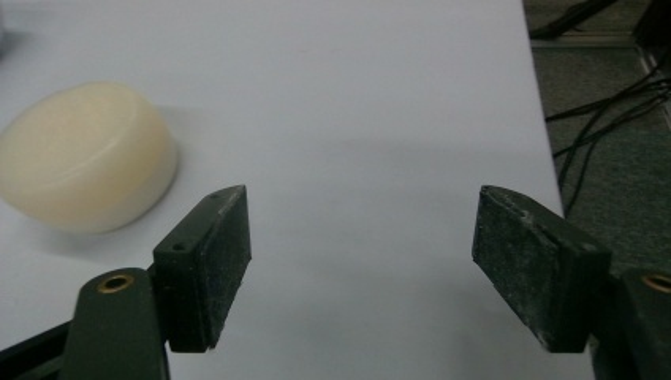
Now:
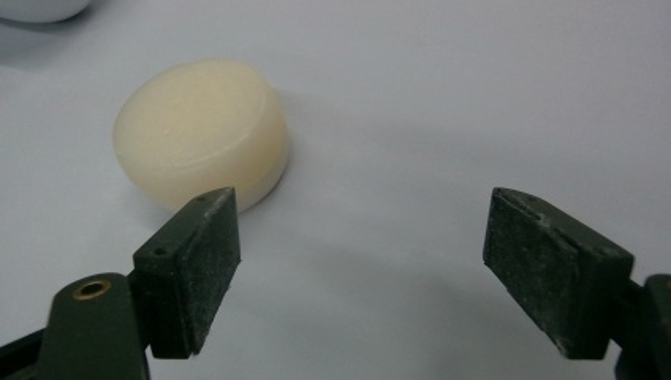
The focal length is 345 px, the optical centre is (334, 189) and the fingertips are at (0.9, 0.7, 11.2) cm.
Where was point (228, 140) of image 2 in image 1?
[96, 151]
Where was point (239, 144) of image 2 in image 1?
[108, 155]
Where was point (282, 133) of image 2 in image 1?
[164, 144]
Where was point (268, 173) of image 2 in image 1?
[146, 180]
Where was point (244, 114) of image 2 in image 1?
[114, 127]
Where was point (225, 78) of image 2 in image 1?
[99, 97]
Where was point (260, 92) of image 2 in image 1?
[131, 106]
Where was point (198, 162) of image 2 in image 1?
[66, 175]
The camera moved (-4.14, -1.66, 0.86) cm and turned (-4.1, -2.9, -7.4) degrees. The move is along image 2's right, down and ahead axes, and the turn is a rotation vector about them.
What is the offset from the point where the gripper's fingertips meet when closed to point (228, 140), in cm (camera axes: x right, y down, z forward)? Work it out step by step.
Match in image 1: (96, 151)
Lens distortion: small
Corrected for the turn = (96, 151) rotated by (4.1, 2.9, 7.4) degrees = (126, 99)
Shift in x = 126 - 228 = -102 px
Pixels from centre = 126 - 334 = -208 px
Depth = (focal length · move right - pixels from centre · move ahead) / shift = (345 · (-4.14) - (-208) · 0.86) / (-102) = (-1428.3 - (-178.88)) / (-102) = -1249.42 / (-102) = 12.2 cm
Right of the camera = (x - centre x) · depth / focal length = (228 - 334) · 12.2 / 345 = -3.7 cm
Down from the camera = (y - centre y) · depth / focal length = (140 - 189) · 12.2 / 345 = -1.7 cm
From the fingertips = (right, down, depth) - fingertips = (-3.7, -1.7, 12.2) - (0.9, 0.7, 11.2) = (-4.6, -2.4, 1.0) cm
Between the fingers? no
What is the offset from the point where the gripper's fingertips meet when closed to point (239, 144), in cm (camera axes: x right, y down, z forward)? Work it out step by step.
Match in image 1: (108, 155)
Lens distortion: small
Corrected for the turn = (108, 155) rotated by (4.1, 2.9, 7.4) degrees = (137, 104)
Shift in x = 137 - 239 = -102 px
Pixels from centre = 137 - 334 = -197 px
Depth = (focal length · move right - pixels from centre · move ahead) / shift = (345 · (-4.14) - (-197) · 0.86) / (-102) = (-1428.3 - (-169.42)) / (-102) = -1258.88 / (-102) = 12.3 cm
Right of the camera = (x - centre x) · depth / focal length = (239 - 334) · 12.3 / 345 = -3.4 cm
Down from the camera = (y - centre y) · depth / focal length = (144 - 189) · 12.3 / 345 = -1.6 cm
From the fingertips = (right, down, depth) - fingertips = (-3.4, -1.6, 12.3) - (0.9, 0.7, 11.2) = (-4.3, -2.3, 1.1) cm
Between the fingers? no
